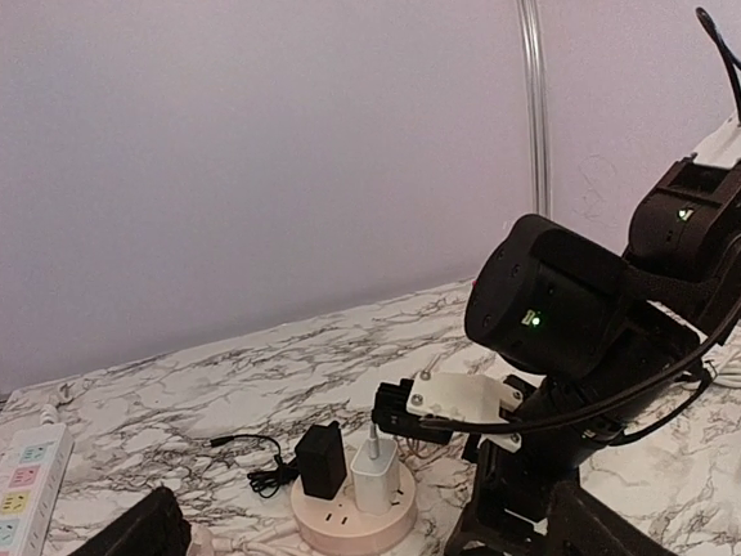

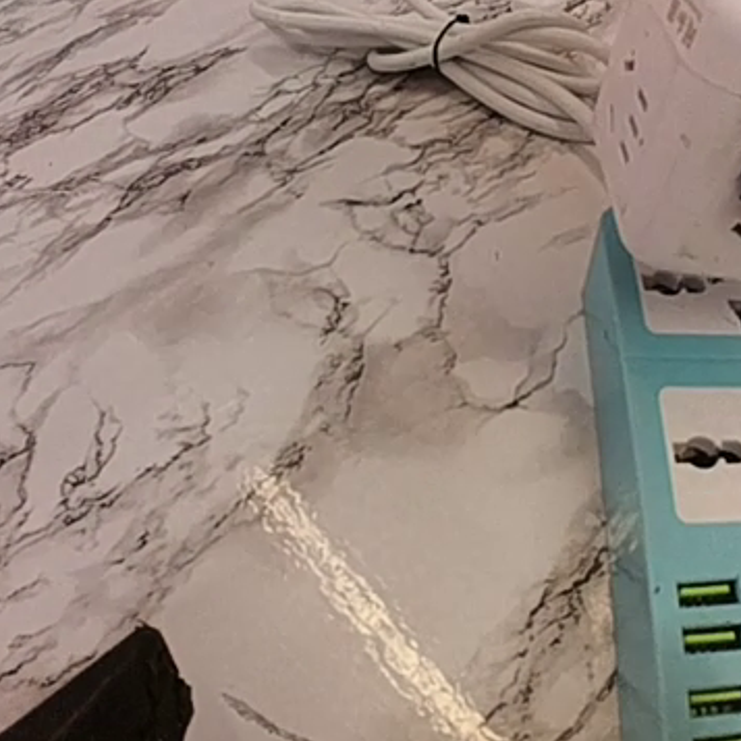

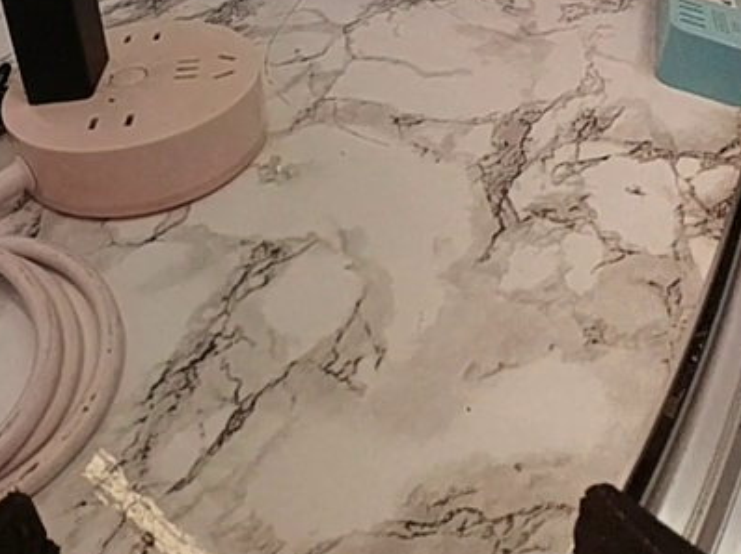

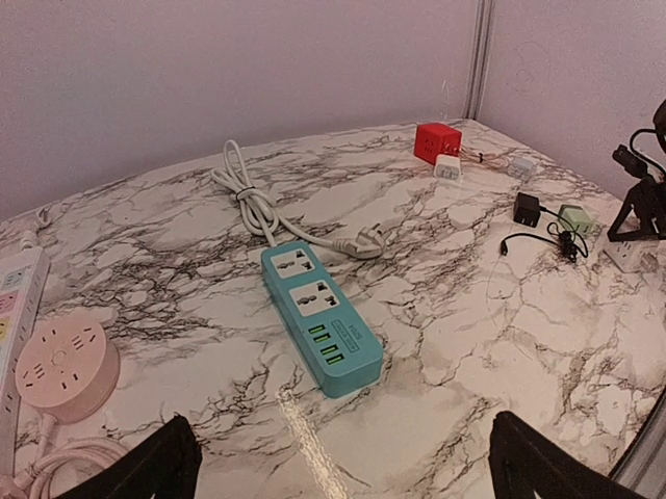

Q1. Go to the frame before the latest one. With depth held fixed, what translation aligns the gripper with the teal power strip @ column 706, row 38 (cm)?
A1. 18.7 to the right, 5.7 up

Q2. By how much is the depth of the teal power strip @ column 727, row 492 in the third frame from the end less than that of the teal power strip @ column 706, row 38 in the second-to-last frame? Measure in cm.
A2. 10.9

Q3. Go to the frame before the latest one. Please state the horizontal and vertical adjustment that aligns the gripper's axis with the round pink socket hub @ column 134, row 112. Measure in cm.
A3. 5.8 to the left, 3.1 up

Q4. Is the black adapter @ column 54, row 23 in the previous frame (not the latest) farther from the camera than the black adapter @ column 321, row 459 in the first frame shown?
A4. No

